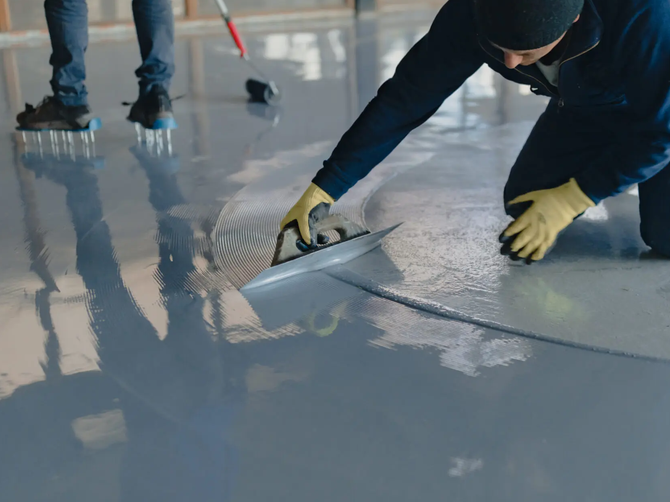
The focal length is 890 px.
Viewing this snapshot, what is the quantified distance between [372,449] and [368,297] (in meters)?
0.54

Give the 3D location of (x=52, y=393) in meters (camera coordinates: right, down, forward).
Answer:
(-0.44, 0.22, 1.44)

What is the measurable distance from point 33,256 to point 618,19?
52.3 inches

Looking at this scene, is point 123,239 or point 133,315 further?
point 123,239

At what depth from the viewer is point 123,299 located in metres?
1.78

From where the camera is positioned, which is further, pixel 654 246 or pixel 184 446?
pixel 654 246

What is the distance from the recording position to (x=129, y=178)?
2.62 metres

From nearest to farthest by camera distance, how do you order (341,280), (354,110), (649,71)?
(649,71) < (341,280) < (354,110)

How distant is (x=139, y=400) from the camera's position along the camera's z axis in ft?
4.64

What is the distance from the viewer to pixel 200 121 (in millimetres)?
3321

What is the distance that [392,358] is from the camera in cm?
151

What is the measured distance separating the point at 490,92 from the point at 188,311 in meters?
2.50

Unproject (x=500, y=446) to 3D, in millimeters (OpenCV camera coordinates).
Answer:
(232, 275, 1245)

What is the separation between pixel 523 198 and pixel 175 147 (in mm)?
1489

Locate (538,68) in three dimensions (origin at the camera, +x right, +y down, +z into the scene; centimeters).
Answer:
(40, -35, 170)

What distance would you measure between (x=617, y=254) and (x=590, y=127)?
0.30m

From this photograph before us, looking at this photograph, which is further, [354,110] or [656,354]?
[354,110]

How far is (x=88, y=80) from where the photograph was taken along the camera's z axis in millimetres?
4236

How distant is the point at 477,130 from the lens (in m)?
3.13

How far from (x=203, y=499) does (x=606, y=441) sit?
0.56m

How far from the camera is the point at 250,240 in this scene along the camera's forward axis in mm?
2079

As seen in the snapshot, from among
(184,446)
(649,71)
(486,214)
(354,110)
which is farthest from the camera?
(354,110)

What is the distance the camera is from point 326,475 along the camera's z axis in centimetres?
121
